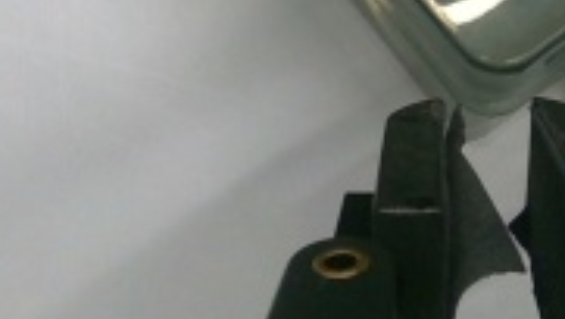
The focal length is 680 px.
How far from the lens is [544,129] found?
0.091 m

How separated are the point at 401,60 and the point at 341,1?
0.066 feet

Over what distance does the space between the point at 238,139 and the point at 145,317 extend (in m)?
0.040

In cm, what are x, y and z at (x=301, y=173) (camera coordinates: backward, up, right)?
(-14.6, -0.3, 0.5)

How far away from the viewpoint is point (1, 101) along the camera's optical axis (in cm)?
16.0

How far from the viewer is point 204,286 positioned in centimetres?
14.4

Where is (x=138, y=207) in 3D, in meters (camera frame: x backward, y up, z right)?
(-0.150, -0.010, -0.029)

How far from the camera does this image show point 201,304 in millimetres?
143

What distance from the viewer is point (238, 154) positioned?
0.149m

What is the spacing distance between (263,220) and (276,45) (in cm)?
3.9

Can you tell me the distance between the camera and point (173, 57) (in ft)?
0.512

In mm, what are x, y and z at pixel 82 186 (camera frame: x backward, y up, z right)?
(-153, -5, -40)

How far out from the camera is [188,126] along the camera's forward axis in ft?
0.498

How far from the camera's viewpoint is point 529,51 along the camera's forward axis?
0.096 metres

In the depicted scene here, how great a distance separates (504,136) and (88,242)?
8.8cm

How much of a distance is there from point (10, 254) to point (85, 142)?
26 mm

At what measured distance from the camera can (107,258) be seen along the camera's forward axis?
0.486 feet

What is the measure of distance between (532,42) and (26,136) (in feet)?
0.358
